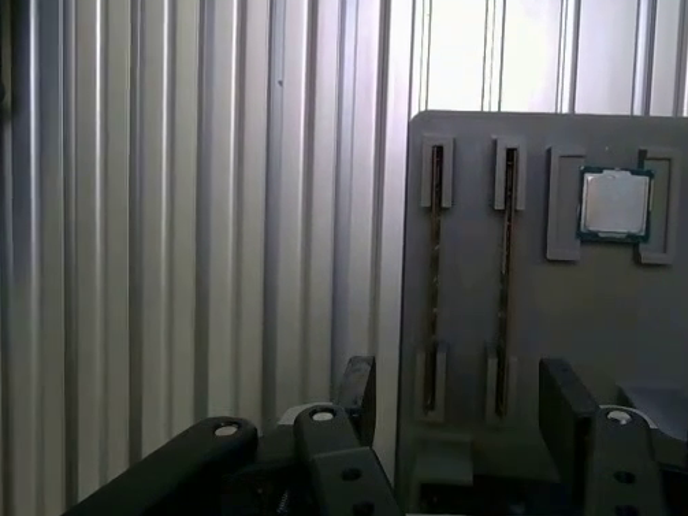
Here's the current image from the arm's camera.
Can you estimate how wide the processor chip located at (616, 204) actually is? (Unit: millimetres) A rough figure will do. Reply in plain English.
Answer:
Around 35 mm across.
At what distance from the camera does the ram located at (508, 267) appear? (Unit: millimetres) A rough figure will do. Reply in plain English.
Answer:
280 mm from the camera.
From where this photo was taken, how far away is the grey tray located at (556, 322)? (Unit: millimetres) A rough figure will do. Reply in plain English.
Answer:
Close to 286 mm.
